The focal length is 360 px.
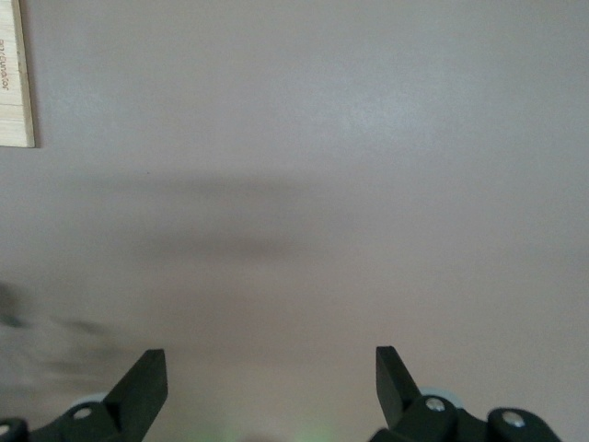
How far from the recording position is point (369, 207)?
566mm

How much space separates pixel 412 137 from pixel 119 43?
1.518ft

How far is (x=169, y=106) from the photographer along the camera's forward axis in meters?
0.544

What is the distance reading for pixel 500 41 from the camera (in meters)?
0.505

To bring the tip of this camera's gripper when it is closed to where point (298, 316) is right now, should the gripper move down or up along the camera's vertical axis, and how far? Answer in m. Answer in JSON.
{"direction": "down", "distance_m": 0.101}

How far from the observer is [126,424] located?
0.115 metres

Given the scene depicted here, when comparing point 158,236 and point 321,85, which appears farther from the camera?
point 158,236

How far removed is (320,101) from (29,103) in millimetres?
450

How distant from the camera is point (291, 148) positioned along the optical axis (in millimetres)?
551

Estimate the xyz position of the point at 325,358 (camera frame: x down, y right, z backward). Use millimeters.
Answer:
(240, 50, -626)

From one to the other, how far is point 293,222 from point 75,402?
546 millimetres

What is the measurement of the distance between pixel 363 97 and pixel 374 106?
0.80 inches

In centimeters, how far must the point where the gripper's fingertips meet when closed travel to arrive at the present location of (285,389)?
53.8

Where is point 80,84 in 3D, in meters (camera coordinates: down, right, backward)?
(-0.213, -0.333, -0.542)

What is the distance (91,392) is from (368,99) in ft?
2.350

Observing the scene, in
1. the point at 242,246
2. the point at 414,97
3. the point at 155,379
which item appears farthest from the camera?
the point at 242,246

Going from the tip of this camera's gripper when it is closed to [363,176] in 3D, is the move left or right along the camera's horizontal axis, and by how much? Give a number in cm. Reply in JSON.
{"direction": "right", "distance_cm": 11.5}

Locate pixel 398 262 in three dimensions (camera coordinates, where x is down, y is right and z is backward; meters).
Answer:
(0.066, 0.167, -0.583)

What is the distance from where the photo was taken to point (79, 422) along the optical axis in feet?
0.324

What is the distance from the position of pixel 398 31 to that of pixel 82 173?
0.534 meters

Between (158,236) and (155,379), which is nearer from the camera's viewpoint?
(155,379)

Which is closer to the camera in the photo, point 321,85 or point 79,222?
point 321,85

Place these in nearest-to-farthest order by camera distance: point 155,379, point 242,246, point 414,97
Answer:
point 155,379
point 414,97
point 242,246

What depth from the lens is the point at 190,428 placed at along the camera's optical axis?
2.201ft

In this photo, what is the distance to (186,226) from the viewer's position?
58.5 cm

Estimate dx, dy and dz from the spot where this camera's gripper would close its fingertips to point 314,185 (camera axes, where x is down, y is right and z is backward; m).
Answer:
(-0.118, 0.038, -0.398)

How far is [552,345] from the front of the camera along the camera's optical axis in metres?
0.604
